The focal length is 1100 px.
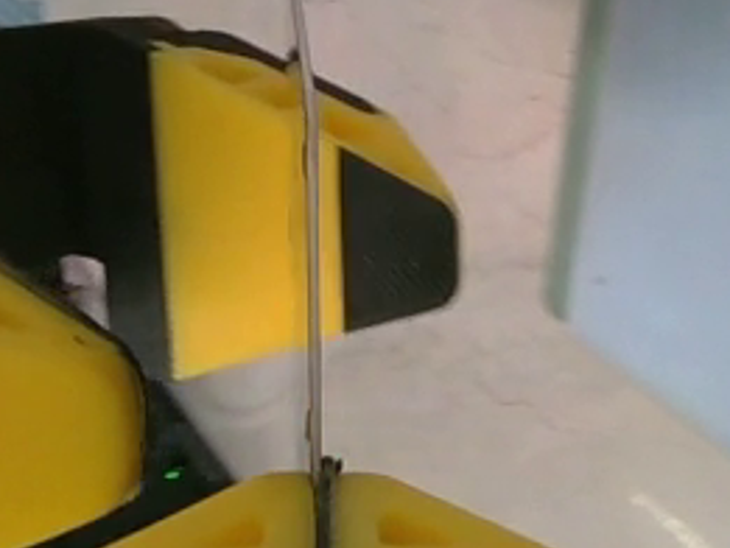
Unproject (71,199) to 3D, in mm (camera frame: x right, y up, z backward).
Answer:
(-53, 13, -195)

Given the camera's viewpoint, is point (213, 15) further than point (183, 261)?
Yes

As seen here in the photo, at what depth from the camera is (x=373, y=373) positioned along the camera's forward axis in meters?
0.360

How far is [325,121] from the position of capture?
170 millimetres

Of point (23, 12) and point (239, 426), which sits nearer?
point (239, 426)

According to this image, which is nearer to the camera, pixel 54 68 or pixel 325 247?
pixel 325 247

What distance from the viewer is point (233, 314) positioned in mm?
181

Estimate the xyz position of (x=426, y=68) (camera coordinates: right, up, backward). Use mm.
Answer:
(16, 55, -292)

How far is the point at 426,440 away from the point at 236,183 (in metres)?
0.181

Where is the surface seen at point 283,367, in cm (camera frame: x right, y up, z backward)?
(-3.1, -3.5, -42.5)

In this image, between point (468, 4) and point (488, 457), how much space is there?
0.123 m

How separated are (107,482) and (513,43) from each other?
17.9 centimetres

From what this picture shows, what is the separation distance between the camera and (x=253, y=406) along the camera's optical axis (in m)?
0.466

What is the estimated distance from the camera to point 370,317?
16.6cm

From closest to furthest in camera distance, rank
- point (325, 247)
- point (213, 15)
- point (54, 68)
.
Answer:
point (325, 247) → point (54, 68) → point (213, 15)

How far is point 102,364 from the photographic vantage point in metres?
0.101

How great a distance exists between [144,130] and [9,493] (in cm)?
9.2

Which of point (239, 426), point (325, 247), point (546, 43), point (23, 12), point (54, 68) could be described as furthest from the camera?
point (23, 12)

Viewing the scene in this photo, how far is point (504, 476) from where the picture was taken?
12.02 inches

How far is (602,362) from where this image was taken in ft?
0.844

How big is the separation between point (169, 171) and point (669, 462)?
0.130 m

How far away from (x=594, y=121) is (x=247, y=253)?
0.087 m

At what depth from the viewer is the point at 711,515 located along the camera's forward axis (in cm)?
23.8
